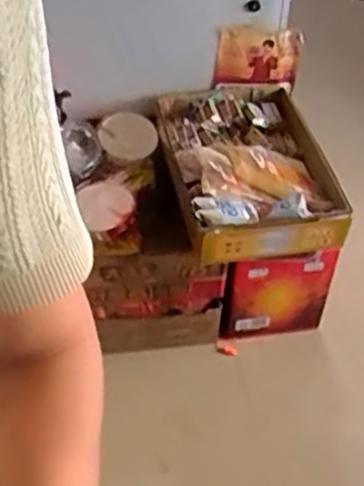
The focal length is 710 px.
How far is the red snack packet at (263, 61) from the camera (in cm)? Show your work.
Edge pixels: (215, 56), (300, 56)
Physical span ≈ 19.6 cm
Span in the image = 300 − 215 = 85 px
Depth = focal length × physical span / span in the image = 710 × 19.6 / 85 = 163.7 cm
